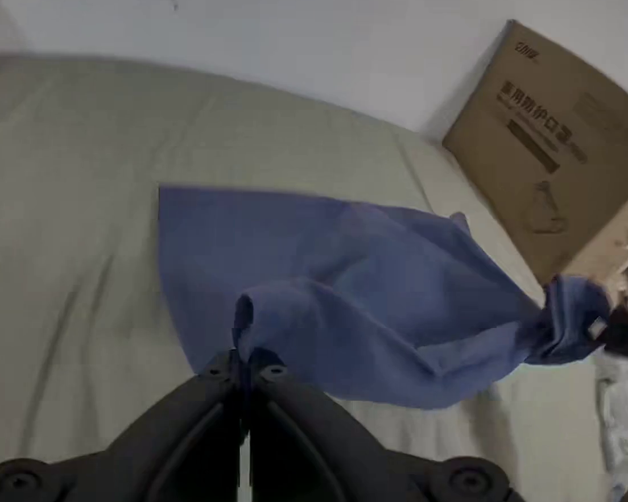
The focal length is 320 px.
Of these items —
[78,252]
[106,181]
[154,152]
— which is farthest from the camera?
[154,152]

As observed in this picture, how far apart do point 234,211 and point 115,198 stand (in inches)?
5.69

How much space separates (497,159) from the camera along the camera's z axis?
84.7 cm

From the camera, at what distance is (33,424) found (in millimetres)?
151

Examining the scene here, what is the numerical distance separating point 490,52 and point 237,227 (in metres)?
0.993

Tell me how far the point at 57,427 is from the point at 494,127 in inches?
44.30

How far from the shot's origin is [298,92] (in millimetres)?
803

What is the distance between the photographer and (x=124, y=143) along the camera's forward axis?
0.384 meters

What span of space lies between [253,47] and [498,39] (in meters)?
0.770

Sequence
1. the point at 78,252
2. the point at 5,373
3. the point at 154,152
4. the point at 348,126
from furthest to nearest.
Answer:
the point at 348,126 → the point at 154,152 → the point at 78,252 → the point at 5,373

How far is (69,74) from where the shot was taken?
44.7 centimetres

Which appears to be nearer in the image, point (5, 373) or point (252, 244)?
point (5, 373)

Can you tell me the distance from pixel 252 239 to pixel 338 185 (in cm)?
23.0

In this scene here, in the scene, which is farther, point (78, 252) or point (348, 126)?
point (348, 126)

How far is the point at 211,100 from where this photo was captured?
568mm

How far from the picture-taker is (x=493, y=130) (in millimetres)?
861

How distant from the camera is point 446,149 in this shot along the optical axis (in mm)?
1015

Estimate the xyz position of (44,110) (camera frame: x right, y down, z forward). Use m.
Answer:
(-0.422, -0.225, 0.356)

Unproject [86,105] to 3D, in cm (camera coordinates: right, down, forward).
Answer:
(-37.0, -24.2, 40.6)

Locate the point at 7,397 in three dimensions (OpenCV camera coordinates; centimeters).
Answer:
(-21.8, 12.1, 15.0)

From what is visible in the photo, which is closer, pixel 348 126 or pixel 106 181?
pixel 106 181

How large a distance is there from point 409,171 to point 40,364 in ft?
2.418

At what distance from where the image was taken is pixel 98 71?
49.0 centimetres
